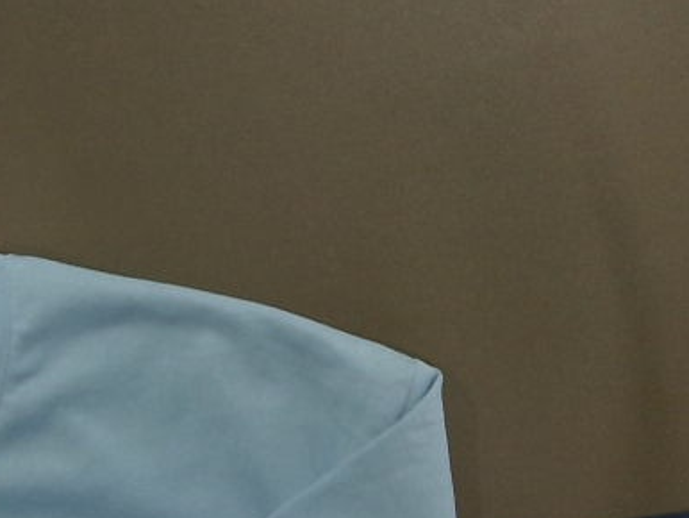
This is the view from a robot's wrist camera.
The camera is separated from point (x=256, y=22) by 290 millimetres.
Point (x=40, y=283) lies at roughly 289 millimetres from the camera.
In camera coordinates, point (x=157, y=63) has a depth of 293 millimetres.
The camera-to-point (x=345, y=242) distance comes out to 285 millimetres.
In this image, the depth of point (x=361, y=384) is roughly 280 millimetres.
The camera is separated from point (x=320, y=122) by 287 millimetres.
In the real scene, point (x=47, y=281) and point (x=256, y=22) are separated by 120 millimetres, point to point.
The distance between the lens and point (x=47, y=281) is 289 millimetres.
